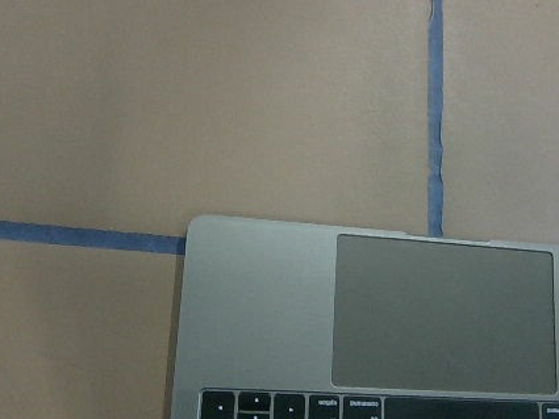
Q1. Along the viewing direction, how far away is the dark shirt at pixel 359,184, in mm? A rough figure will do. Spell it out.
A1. not found

